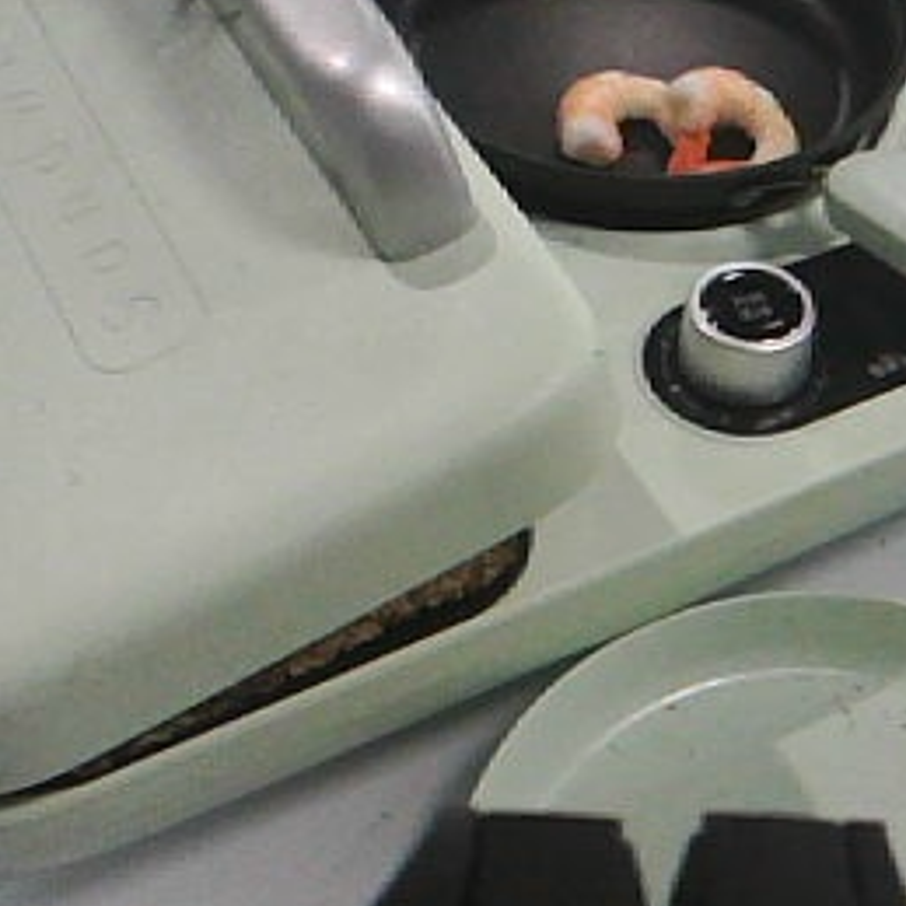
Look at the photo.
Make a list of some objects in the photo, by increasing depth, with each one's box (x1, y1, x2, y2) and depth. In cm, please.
1. shrimp: [556, 70, 675, 168]; 49.7 cm
2. shrimp: [665, 66, 801, 175]; 49.7 cm

